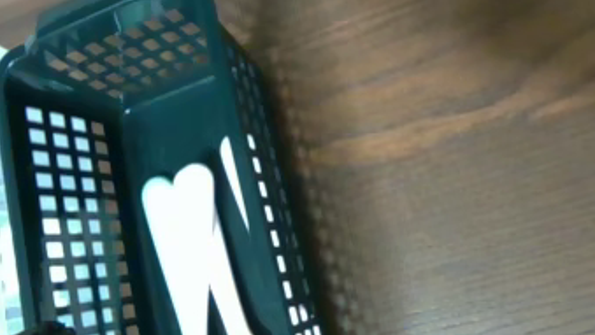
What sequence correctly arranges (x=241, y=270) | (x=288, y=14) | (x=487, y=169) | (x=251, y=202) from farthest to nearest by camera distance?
(x=288, y=14) > (x=241, y=270) > (x=487, y=169) > (x=251, y=202)

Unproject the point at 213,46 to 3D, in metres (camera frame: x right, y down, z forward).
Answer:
(-0.038, -0.056, 0.266)

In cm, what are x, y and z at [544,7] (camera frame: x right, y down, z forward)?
(12.9, -8.3, 28.7)

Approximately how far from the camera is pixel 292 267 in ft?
0.930

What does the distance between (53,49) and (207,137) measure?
9.4 cm

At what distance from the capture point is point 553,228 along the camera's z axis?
10.72 inches

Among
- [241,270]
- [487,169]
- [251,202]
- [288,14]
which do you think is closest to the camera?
[251,202]

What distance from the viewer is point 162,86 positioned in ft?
1.143

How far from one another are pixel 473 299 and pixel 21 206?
0.740 feet

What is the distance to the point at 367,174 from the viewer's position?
310 mm

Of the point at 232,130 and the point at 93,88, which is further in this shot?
the point at 93,88

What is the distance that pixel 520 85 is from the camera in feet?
0.940

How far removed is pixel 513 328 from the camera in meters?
0.273

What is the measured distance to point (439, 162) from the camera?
0.974ft

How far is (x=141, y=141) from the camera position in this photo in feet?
1.177

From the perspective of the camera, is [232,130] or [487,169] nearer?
[232,130]

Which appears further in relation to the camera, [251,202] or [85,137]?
[85,137]

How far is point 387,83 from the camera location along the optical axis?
31.3 centimetres

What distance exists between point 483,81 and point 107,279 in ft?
0.750

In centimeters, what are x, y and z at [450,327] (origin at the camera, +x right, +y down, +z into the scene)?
(7.8, 8.1, 28.5)

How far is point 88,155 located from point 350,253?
0.523ft

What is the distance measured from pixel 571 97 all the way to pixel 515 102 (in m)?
0.027

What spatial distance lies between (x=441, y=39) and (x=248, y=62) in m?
0.106
